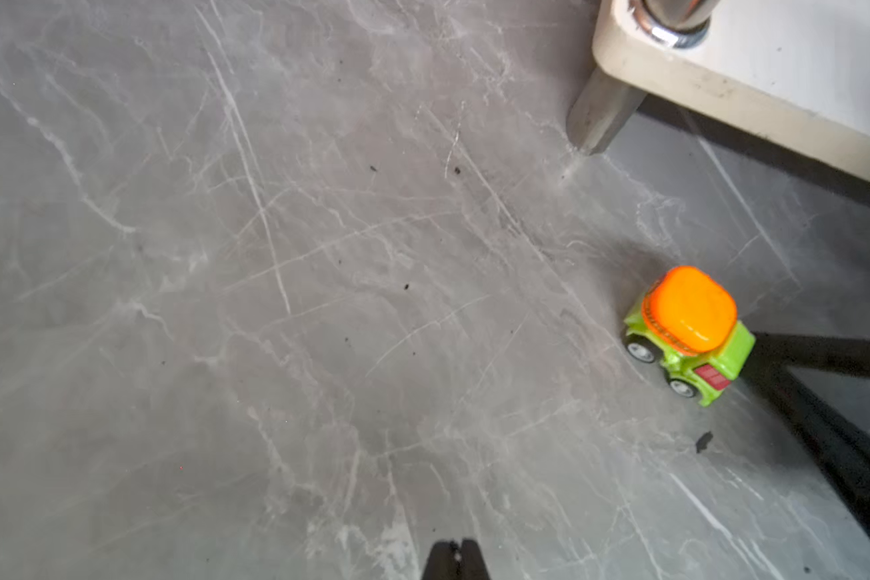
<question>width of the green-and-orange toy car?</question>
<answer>Something like 46 mm.</answer>
